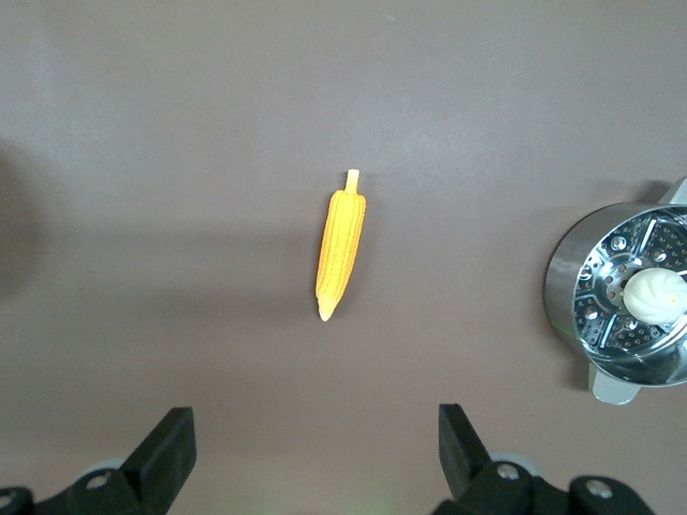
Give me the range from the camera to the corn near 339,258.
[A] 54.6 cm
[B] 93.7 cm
A

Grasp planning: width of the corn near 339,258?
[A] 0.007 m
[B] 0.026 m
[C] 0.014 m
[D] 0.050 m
D

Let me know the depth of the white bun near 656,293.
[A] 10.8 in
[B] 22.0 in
B

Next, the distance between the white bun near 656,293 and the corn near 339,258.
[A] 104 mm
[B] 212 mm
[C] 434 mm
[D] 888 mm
C

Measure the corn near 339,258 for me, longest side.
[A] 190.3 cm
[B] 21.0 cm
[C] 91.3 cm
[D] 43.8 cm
B

